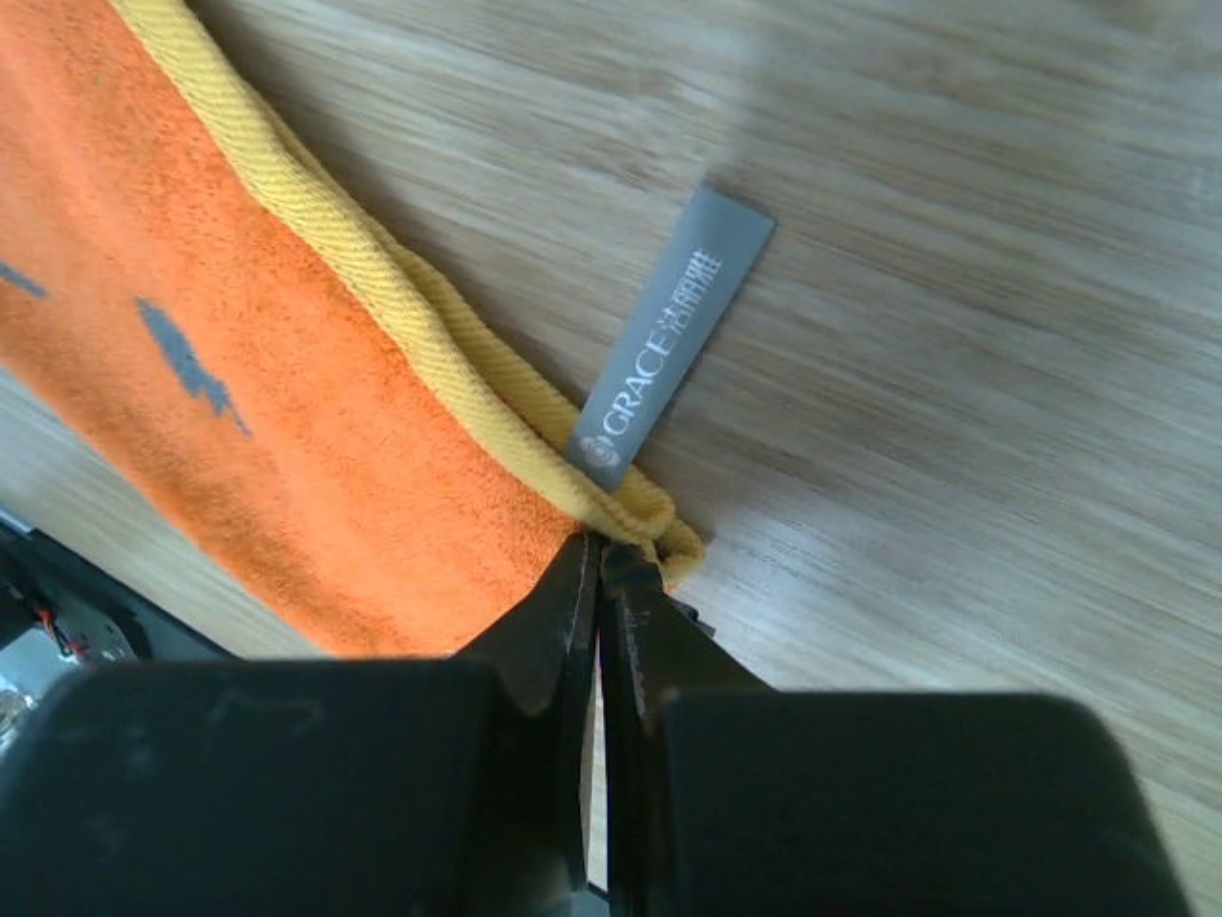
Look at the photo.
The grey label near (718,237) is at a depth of 10.4 cm.
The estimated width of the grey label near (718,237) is 1.2 cm.
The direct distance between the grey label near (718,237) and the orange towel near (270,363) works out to 10.2 cm.
